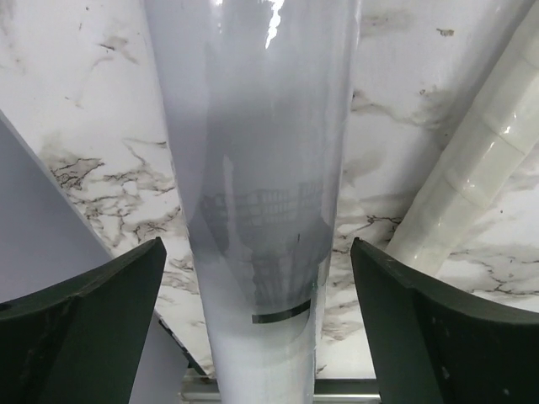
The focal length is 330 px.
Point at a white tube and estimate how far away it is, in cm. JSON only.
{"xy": [497, 135], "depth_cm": 11.7}
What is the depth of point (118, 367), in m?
0.105
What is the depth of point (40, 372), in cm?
7.0
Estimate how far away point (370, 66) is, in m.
0.133
